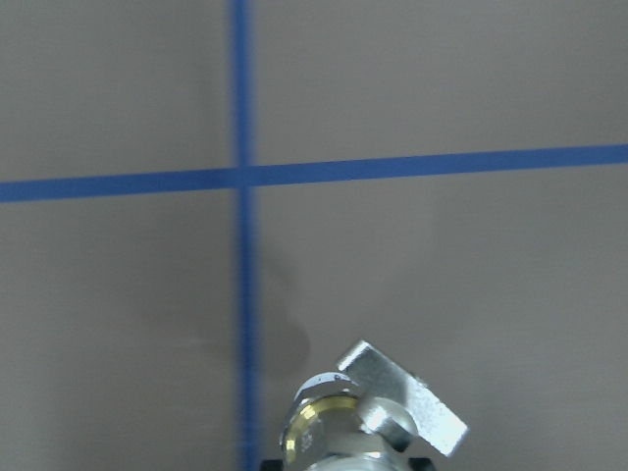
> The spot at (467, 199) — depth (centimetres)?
The depth is 23.7 cm.
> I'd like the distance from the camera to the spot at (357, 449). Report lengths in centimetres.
About 14.9 cm.
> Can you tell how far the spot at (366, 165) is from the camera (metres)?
Maybe 0.233 m.
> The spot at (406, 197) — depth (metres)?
About 0.236 m from the camera.
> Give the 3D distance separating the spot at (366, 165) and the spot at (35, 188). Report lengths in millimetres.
Just about 165 mm.
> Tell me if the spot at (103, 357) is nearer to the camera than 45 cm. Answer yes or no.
Yes.
